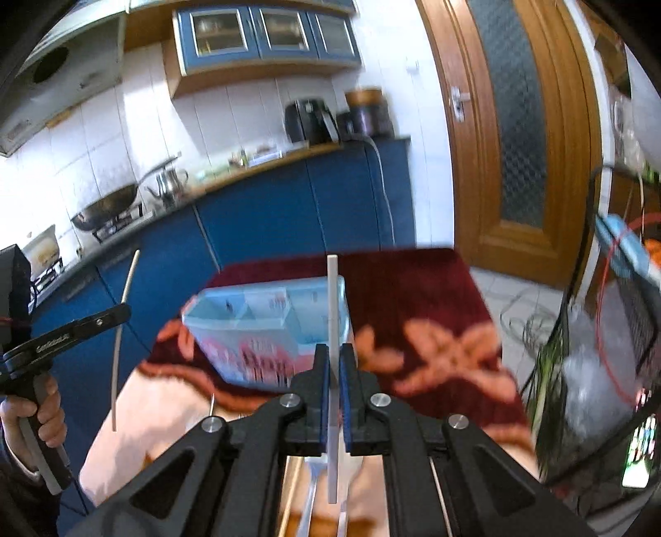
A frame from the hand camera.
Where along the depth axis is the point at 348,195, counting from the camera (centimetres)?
112.4 cm
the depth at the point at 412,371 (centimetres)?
28.2 cm
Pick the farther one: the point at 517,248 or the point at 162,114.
the point at 517,248
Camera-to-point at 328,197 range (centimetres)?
104.6 cm
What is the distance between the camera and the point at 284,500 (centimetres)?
16.7 cm
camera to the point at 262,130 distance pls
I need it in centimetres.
119.5 cm
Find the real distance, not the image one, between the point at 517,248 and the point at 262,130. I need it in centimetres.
154.7 cm
